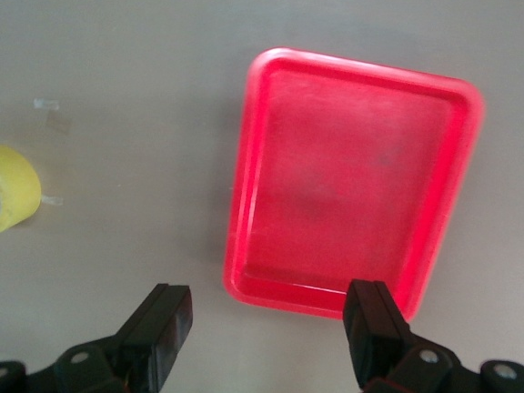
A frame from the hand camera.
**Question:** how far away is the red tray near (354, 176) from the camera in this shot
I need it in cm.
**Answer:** 44.6cm

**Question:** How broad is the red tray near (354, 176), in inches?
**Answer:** 10.4in

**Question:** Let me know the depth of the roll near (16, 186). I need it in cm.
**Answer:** 44.1cm

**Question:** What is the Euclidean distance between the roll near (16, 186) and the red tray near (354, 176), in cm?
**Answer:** 42.7cm

